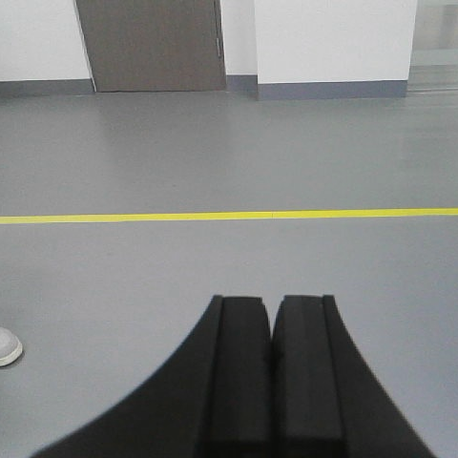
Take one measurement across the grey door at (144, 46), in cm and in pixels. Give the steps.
Physical size ~ 90.7 cm
Endpoints: (85, 46), (222, 46)
Apparent size = 222 - 85 = 137 px
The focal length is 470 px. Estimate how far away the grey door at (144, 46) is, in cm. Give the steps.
Depth = focal length * physical size / apparent size = 470 * 90.7 / 137 = 311.2 cm
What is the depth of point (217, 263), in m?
1.580
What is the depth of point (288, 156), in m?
2.304
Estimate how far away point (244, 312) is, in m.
0.151
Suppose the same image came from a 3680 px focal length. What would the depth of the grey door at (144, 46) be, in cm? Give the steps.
Depth = focal length * physical size / apparent size = 3680 * 90.7 / 137 = 2436.3 cm
